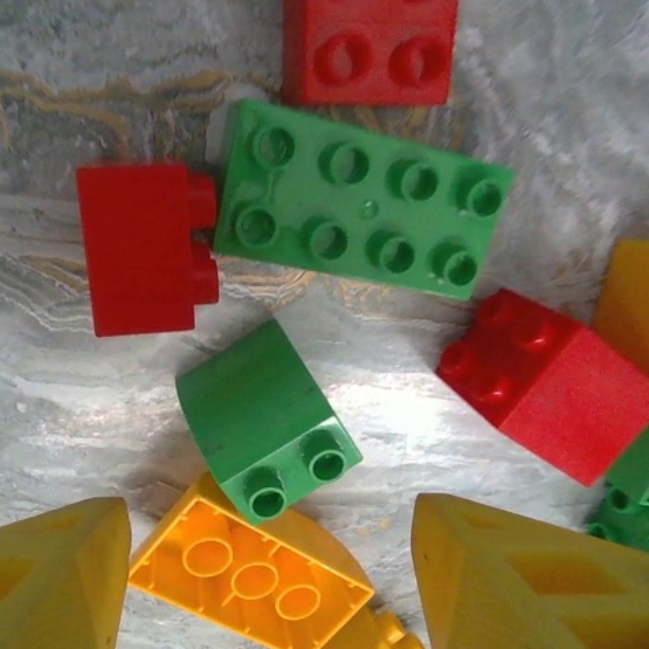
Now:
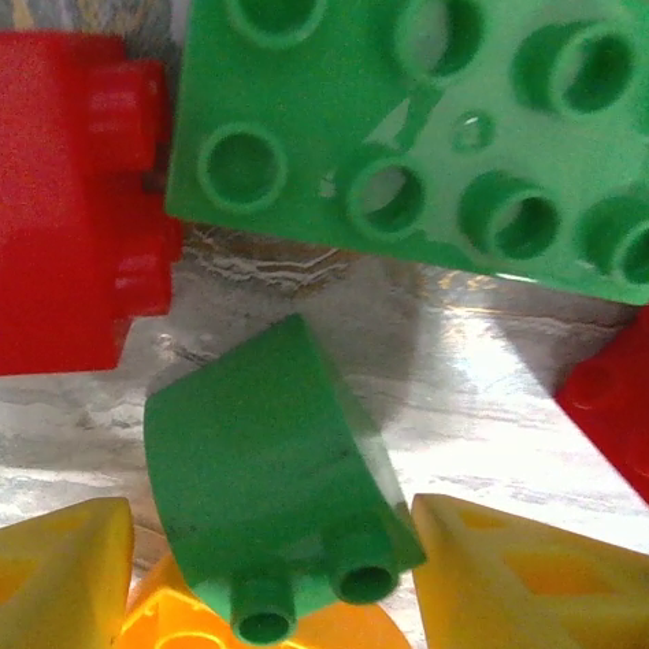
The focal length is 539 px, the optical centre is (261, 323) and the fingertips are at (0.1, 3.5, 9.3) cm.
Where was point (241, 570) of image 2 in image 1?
[252, 468]
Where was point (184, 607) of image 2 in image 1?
[208, 512]
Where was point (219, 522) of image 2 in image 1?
[236, 440]
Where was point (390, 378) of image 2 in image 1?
[331, 361]
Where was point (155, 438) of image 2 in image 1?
[189, 397]
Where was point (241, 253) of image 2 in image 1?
[240, 282]
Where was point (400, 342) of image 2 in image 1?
[337, 337]
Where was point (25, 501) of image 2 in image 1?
[81, 465]
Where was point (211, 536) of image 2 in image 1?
[232, 449]
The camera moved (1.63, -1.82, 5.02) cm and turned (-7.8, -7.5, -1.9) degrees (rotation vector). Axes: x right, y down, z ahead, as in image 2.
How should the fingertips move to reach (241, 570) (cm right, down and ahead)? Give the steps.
Same point in image 1: (252, 468)
Lens distortion: small
Without the rotation = (252, 468) rotated by (7.8, 7.5, 1.9) degrees = (319, 393)
Parallax in y = 393 − 570 = -177 px
Pixels from centre = 393 − 323 = 70 px
Depth = (focal length × move down − pixels from centre × move ahead) / parallax = (539 × (-1.82) − 70 × 5.02) / (-177) = (-980.98 − 351.4) / (-177) = -1332.38 / (-177) = 7.5 cm
Right of the camera = (x − centre x) × depth / focal length = (241 − 261) × 7.5 / 539 = -0.3 cm
Down from the camera = (y − centre y) × depth / focal length = (570 − 323) × 7.5 / 539 = 3.4 cm
From the fingertips = (right, down, depth) − fingertips = (-0.3, 3.4, 7.5) − (0.1, 3.5, 9.3) = (-0.4, -0.1, -1.8) cm
Would the fingertips close on that exact spot? yes
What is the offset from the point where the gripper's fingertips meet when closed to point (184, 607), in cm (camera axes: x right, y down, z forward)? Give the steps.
Same point in image 1: (208, 512)
Lens distortion: small
Without the rotation = (208, 512) rotated by (7.8, 7.5, 1.9) degrees = (275, 432)
Parallax in y = 432 − 607 = -175 px
Pixels from centre = 432 − 323 = 109 px
Depth = (focal length × move down − pixels from centre × move ahead) / parallax = (539 × (-1.82) − 109 × 5.02) / (-175) = (-980.98 − 547.18) / (-175) = -1528.16 / (-175) = 8.7 cm
Right of the camera = (x − centre x) × depth / focal length = (184 − 261) × 8.7 / 539 = -1.2 cm
Down from the camera = (y − centre y) × depth / focal length = (607 − 323) × 8.7 / 539 = 4.6 cm
From the fingertips = (right, down, depth) − fingertips = (-1.2, 4.6, 8.7) − (0.1, 3.5, 9.3) = (-1.3, 1.1, -0.6) cm
Would the fingertips close on that exact spot? yes
